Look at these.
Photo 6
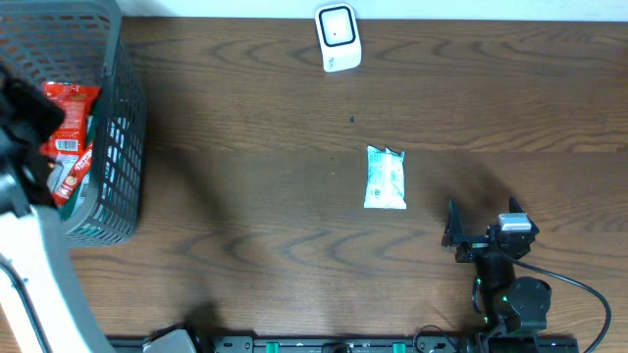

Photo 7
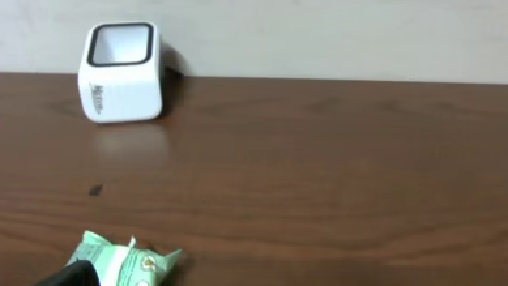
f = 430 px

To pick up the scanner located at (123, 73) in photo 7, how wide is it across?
Roughly 86 mm.

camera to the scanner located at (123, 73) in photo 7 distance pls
Around 456 mm.

